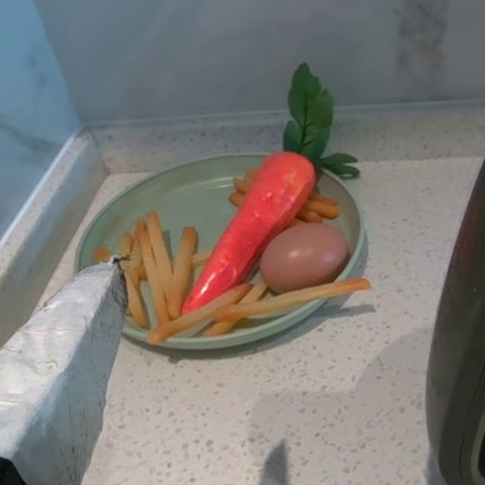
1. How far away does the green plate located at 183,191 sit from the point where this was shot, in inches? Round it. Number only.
17
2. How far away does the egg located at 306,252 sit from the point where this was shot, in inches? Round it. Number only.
13
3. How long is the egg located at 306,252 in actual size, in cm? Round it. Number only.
6
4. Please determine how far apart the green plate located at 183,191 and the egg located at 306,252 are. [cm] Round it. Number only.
15
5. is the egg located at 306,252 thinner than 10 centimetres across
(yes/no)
yes
